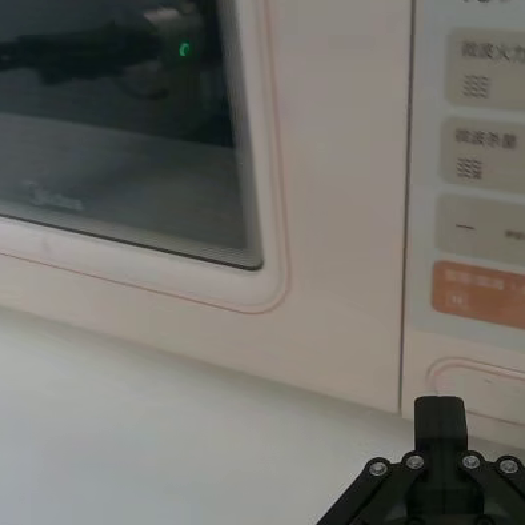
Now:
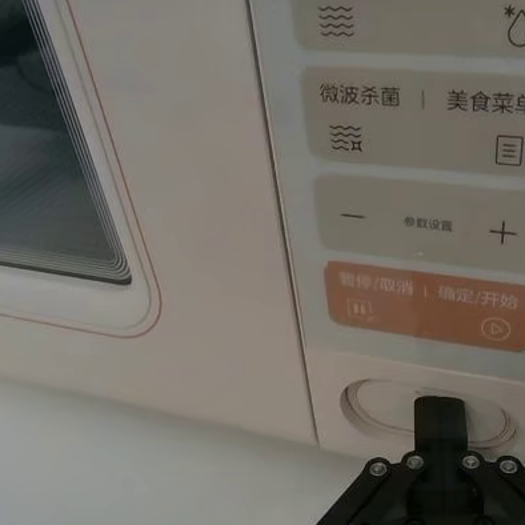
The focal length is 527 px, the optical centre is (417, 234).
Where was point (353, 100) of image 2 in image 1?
[480, 142]
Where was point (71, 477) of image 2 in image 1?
[189, 426]
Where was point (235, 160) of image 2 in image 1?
[377, 178]
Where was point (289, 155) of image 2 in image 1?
[422, 177]
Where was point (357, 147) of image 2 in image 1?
[477, 175]
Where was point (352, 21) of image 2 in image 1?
[488, 87]
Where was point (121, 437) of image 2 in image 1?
[226, 399]
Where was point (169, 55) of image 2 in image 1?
[341, 98]
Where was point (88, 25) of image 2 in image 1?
[280, 72]
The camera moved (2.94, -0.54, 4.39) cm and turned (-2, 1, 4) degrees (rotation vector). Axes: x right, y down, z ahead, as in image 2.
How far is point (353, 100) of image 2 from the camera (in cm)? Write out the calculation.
Same point in image 1: (480, 142)
Lens distortion: small
Without the rotation = (480, 142) rotated by (2, -1, -4) degrees = (464, 119)
Parallax in x = 464 - 353 = 111 px
Pixels from centre = 464 - 417 = 47 px
Depth = (focal length · move right - pixels from centre · move ahead) / parallax = (527 · 2.94 - 47 · 4.39) / 111 = (1549.38 - 206.33) / 111 = 1343.05 / 111 = 12.1 cm
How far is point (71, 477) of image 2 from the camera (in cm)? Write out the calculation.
Same point in image 1: (189, 426)
Lens distortion: small
Without the rotation = (189, 426) rotated by (2, -1, -4) degrees = (194, 422)
Parallax in x = 194 - 71 = 123 px
Pixels from centre = 194 - 417 = -223 px
Depth = (focal length · move right - pixels from centre · move ahead) / parallax = (527 · 2.94 - (-223) · 4.39) / 123 = (1549.38 - (-978.97)) / 123 = 2528.35 / 123 = 20.6 cm
